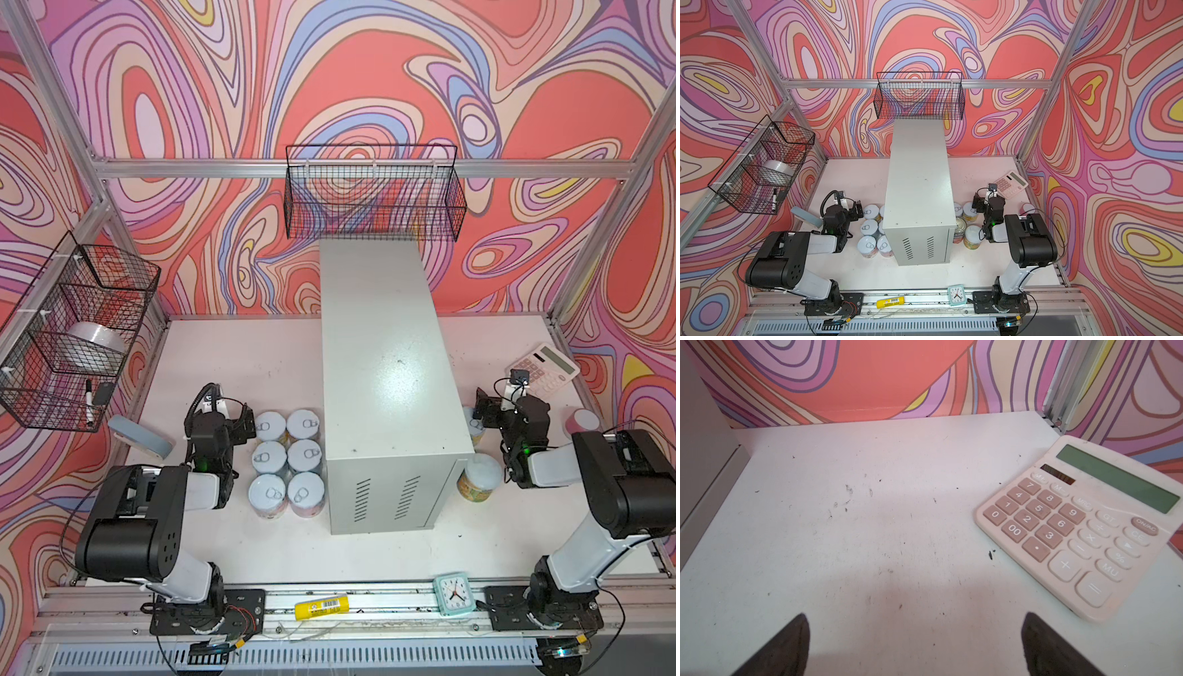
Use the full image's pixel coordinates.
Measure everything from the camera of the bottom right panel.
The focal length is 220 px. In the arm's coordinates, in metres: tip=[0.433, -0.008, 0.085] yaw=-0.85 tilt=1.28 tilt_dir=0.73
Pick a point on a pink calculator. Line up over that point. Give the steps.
Pink calculator: at (1090, 524)
Where the gripper would land: (912, 671)
Gap right in the image ≈ 0.155 m
Gap up in the image ≈ 0.092 m
Image right, in the arm's axes = (cos(yaw), sin(yaw)) = (cos(-0.85), sin(-0.85)) = (0.660, -0.751)
Image up, in the arm's axes = (-sin(yaw), cos(yaw)) = (0.751, 0.660)
Move = gap right × image right + gap up × image up = 0.155 × (0.660, -0.751) + 0.092 × (0.751, 0.660) = (0.171, -0.056) m
Target = tip + move = (0.433, -0.008) + (0.171, -0.056) = (0.604, -0.064) m
Length of the move = √(0.171² + (-0.056)²) = 0.180 m
Lined up before moving (within 0.02 m)? 0.180 ≥ 0.02, so no
